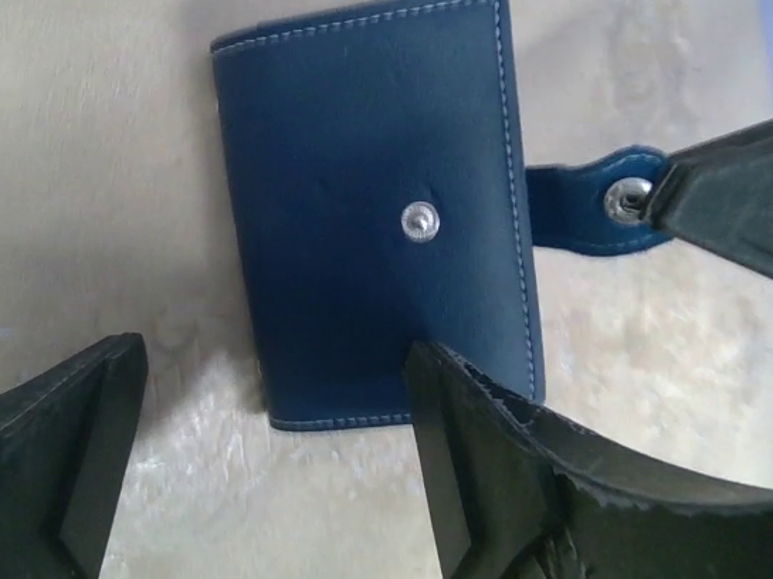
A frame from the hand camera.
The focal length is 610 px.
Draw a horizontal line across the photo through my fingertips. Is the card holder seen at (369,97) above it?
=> Yes.
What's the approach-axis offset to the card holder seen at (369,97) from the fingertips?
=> 4.3 centimeters or so.
